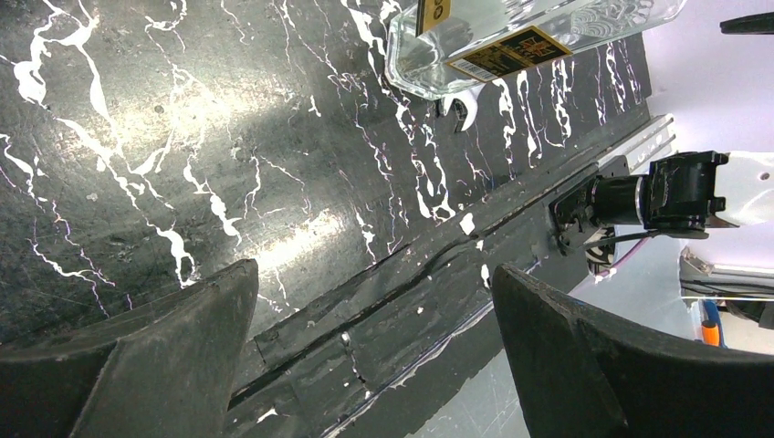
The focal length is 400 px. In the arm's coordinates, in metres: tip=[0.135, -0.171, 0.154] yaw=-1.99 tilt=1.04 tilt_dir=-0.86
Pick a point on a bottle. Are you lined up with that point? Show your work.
Bottle: pixel (496, 36)
Where the gripper would land if lowered vertically: (250, 251)
Gap right in the picture ≈ 0.112 m
Gap up in the picture ≈ 0.133 m
Picture right, in the arm's axes = (cos(yaw), sin(yaw)) = (cos(-1.99), sin(-1.99)) = (-0.407, -0.913)
Picture up, in the arm's axes = (-sin(yaw), cos(yaw)) = (0.913, -0.407)
Move = gap right × picture right + gap up × picture up = 0.112 × (-0.407, -0.913) + 0.133 × (0.913, -0.407) = (0.076, -0.156) m
New position = tip + move = (0.135, -0.171) + (0.076, -0.156) = (0.211, -0.327) m
Length of the move = √(0.076² + (-0.156)²) = 0.174 m
Lined up (within 0.02 m)? 0.174 ≥ 0.02, so no
